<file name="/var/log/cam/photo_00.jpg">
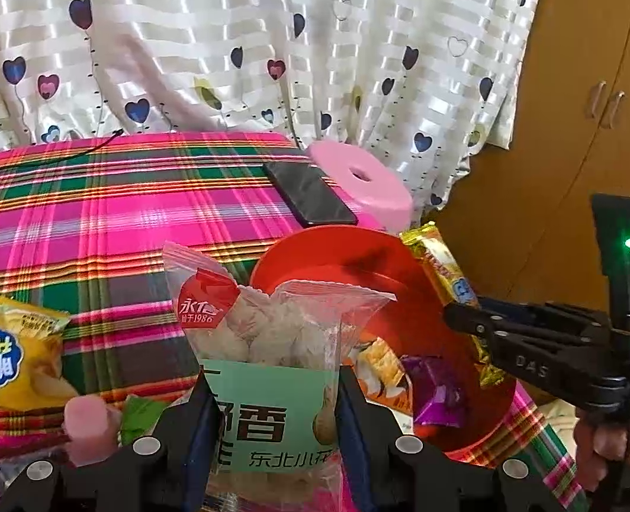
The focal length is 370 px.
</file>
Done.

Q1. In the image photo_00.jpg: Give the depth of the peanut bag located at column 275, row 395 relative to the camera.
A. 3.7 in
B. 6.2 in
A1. A. 3.7 in

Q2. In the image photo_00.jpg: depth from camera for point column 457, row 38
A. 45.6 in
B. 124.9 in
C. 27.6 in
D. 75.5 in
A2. C. 27.6 in

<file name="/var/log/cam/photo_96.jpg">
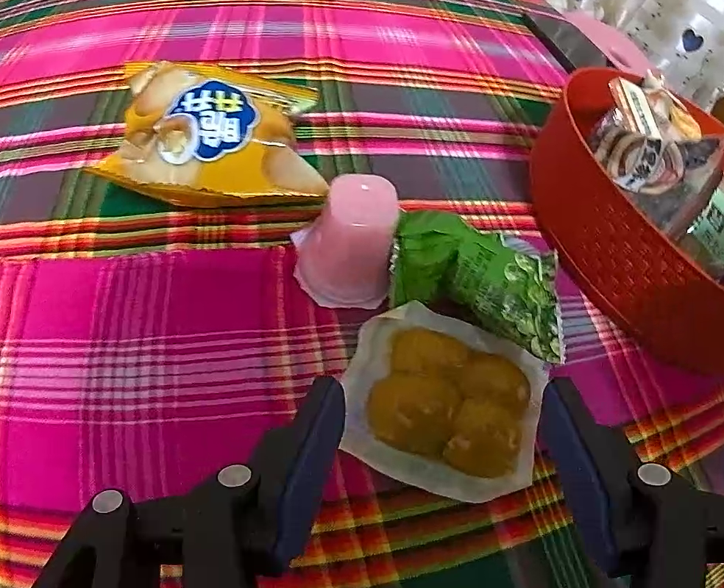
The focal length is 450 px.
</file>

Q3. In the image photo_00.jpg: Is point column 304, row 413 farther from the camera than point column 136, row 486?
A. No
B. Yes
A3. B. Yes

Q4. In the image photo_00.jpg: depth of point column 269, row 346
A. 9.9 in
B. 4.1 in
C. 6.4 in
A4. B. 4.1 in

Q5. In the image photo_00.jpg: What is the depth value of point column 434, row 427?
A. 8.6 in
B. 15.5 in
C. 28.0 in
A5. A. 8.6 in

